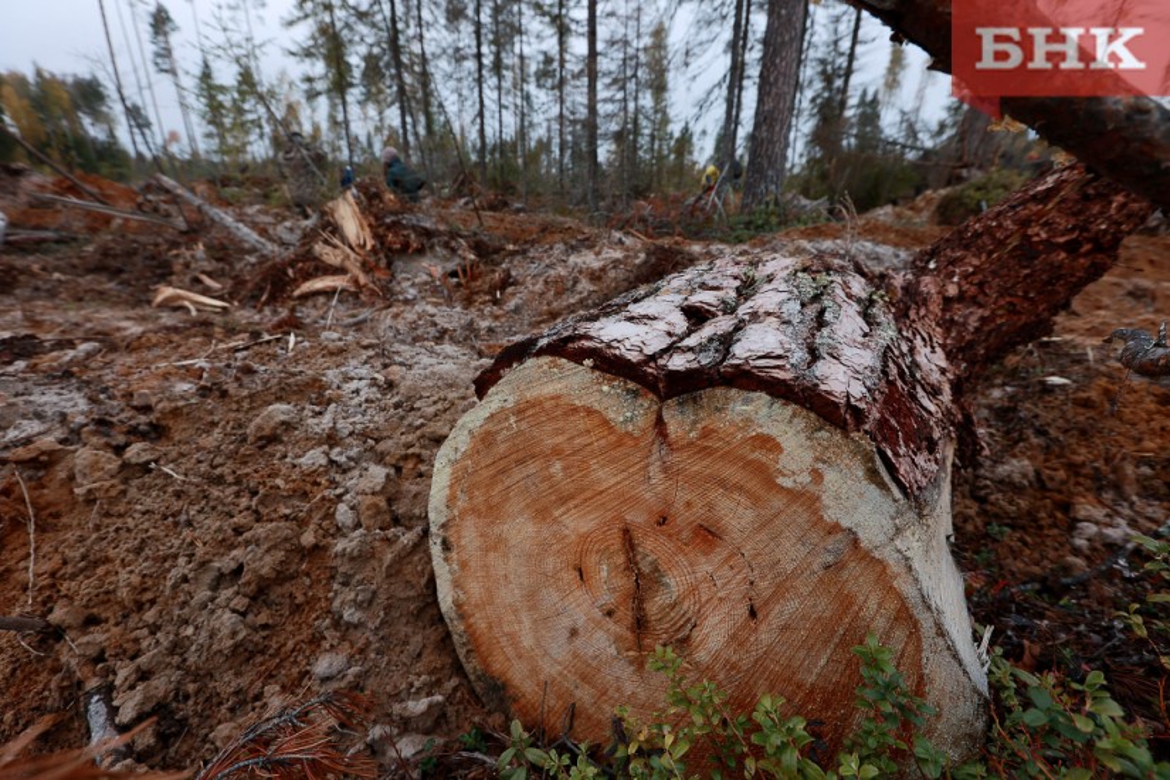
0.05 metres of clearance, enough for the wood chip near (x=186, y=299)?
Answer: No
